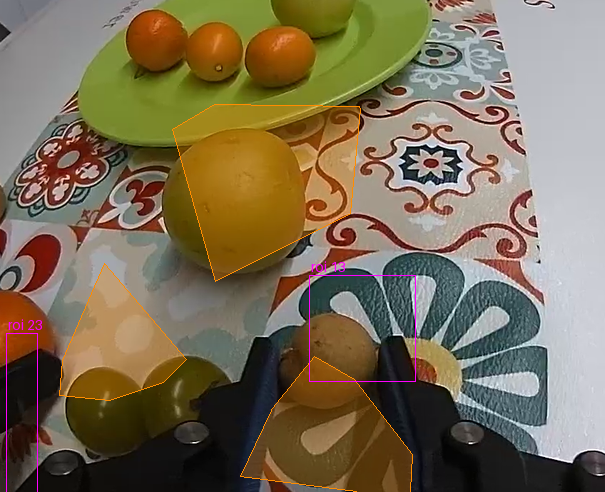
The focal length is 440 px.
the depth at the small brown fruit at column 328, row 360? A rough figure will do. 112 millimetres.
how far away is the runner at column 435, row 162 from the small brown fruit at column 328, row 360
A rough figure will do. 104 millimetres.
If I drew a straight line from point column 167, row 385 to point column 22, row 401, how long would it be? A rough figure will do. 60 millimetres.
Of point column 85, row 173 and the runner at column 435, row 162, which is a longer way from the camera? Point column 85, row 173.
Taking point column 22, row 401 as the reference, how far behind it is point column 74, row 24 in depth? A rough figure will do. 276 millimetres.
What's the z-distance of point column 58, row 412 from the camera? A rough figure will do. 139 millimetres.
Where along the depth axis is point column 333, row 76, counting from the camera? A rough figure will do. 200 millimetres.
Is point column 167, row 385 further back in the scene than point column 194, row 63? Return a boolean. False
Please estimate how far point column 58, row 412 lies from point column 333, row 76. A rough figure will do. 190 millimetres.
